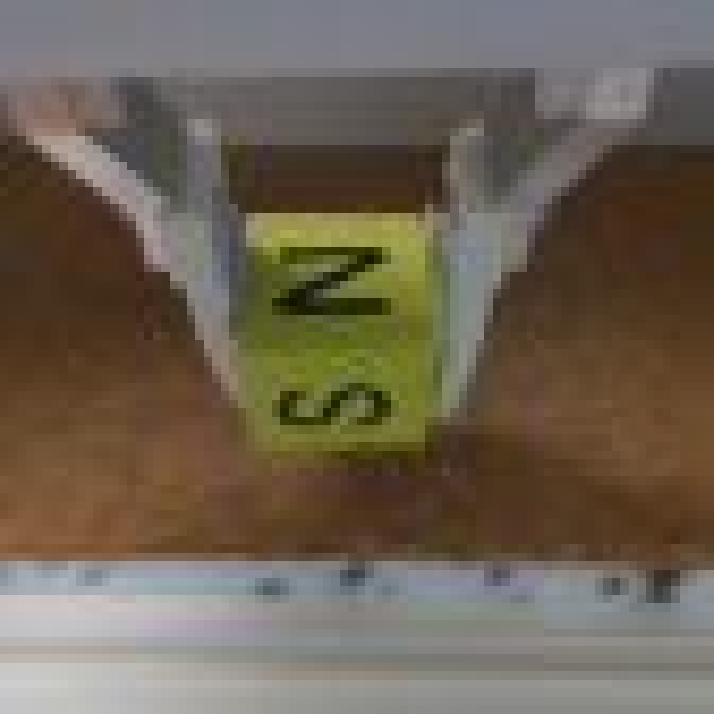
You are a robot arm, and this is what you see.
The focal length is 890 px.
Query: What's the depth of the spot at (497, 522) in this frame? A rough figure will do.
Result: Around 0.19 m
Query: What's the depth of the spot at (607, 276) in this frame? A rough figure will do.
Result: Around 0.30 m
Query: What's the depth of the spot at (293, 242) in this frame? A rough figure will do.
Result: Around 0.18 m
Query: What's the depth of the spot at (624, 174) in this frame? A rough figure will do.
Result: Around 0.39 m
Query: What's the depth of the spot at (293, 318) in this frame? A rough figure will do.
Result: Around 0.17 m
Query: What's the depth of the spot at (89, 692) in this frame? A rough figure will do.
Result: Around 0.17 m
